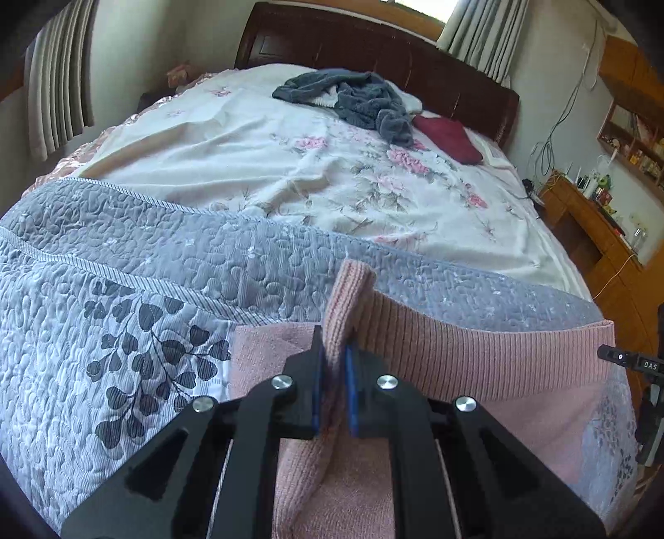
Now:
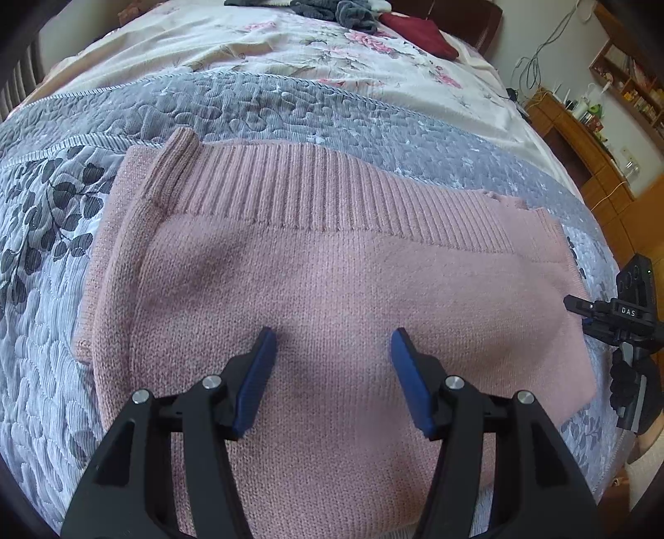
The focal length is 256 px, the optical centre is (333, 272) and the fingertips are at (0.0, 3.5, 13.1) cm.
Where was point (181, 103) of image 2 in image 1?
[270, 271]
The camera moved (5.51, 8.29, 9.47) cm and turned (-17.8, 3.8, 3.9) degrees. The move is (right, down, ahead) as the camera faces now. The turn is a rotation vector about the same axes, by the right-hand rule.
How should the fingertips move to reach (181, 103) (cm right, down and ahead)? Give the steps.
Match in image 1: (270, 271)
Lens distortion: too large to triangulate
Depth ≈ 17.6 cm
Right of the camera ≈ -15.0 cm
Down from the camera ≈ -16.7 cm
Offset = (right, down, depth) - fingertips = (-15.0, -16.7, 17.6) - (0.0, 3.5, 13.1) = (-15.0, -20.2, 4.5) cm
Between the fingers? no
